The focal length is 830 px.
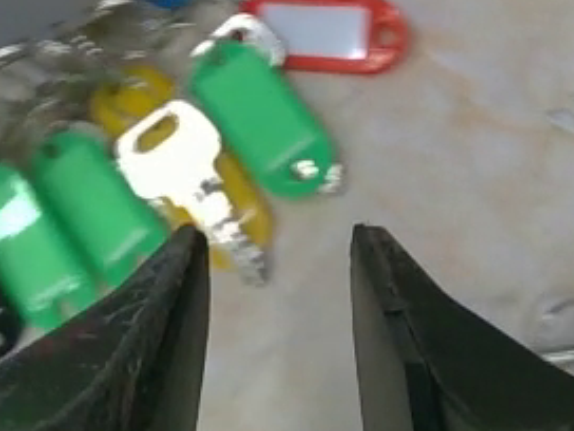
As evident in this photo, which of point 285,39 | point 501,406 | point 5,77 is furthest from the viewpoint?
point 285,39

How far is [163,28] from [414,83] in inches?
2.85

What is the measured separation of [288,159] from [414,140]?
3.5 cm

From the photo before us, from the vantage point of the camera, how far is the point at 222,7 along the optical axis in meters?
0.236

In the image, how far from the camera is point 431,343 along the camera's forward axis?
0.093 m

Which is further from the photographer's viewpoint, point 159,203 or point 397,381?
point 159,203

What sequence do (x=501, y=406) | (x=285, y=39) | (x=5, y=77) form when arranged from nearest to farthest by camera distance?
(x=501, y=406), (x=5, y=77), (x=285, y=39)

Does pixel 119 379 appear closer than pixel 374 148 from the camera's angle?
Yes

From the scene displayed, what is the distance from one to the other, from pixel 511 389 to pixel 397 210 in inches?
5.58

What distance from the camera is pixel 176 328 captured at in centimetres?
10.5

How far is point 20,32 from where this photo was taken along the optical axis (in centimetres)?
20.5

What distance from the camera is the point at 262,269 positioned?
0.220 m

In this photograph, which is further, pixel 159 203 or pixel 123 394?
pixel 159 203

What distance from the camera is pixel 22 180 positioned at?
222 millimetres

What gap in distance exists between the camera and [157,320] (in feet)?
0.331

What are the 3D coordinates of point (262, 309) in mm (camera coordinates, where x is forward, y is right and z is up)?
(219, -6, -24)

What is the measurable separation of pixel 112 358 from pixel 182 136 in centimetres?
13.7

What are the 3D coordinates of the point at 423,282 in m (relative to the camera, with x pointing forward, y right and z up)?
(0.115, 0.019, -0.009)

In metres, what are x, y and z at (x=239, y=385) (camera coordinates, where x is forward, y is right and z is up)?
(0.216, -0.012, -0.043)

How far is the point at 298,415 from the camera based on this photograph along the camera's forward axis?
213 millimetres

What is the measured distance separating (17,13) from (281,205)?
8.5 cm

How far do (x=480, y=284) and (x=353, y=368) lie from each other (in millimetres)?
39

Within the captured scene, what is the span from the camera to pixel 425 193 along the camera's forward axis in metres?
0.218
